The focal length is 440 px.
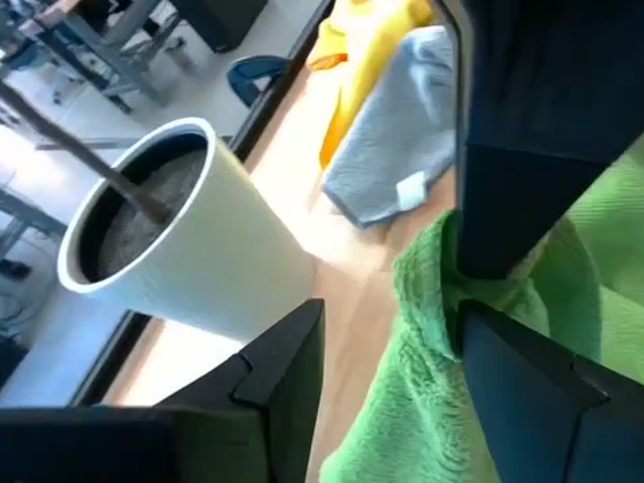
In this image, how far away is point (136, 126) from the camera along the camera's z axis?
3.461 meters

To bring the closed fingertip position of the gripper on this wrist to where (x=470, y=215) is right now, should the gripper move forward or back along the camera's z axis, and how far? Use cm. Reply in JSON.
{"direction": "back", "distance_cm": 2.0}

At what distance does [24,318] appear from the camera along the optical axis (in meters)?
2.871

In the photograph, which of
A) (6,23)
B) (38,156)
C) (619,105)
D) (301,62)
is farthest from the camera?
(38,156)

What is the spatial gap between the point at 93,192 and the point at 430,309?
0.301 meters

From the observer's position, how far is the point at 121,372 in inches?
17.05

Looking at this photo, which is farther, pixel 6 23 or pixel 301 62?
pixel 6 23

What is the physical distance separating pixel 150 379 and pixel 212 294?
0.570 feet

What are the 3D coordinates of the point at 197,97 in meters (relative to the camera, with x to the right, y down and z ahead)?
(-0.874, -1.024, 3.171)

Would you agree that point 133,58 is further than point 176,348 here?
Yes

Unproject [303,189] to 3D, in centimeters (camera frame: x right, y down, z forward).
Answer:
(-1.7, -5.1, 43.3)

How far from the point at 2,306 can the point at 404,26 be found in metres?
3.293

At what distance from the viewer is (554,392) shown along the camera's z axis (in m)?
0.061

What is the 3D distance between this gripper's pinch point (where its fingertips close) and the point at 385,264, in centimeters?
22.0

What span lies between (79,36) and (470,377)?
3.656m

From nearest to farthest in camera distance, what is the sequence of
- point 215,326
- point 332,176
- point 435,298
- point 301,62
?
point 435,298 < point 215,326 < point 332,176 < point 301,62

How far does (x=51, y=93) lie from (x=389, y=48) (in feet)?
14.737

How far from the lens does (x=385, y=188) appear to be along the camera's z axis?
34.4 centimetres

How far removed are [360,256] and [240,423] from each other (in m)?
0.299

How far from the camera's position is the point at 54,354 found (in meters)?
2.493

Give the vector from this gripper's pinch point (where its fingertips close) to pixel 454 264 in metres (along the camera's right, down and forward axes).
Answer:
(0.014, -0.014, 0.001)

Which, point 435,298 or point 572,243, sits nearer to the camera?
point 435,298

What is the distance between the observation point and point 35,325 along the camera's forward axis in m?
2.799

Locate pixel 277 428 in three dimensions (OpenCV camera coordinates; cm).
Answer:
(-0.6, 2.7, 6.3)

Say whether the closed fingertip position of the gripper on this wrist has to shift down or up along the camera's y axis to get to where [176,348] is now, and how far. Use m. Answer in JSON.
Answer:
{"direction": "down", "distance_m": 0.078}

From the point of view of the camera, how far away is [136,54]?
3.362 m

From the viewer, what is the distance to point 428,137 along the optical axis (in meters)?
0.353
